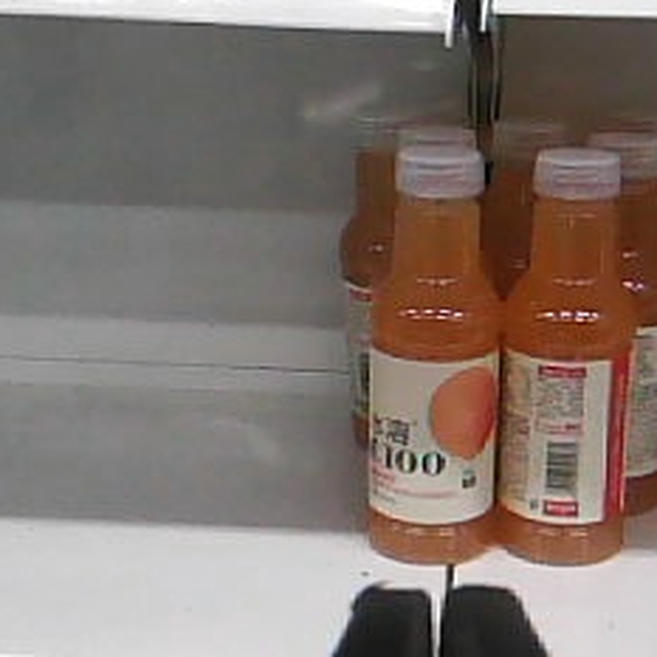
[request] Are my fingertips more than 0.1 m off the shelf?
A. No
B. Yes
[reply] B
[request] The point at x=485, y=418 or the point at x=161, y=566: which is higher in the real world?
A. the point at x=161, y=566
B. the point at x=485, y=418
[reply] B
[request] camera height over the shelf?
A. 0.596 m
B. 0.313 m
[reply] B
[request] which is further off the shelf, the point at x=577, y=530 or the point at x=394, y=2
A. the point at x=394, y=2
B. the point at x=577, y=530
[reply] A
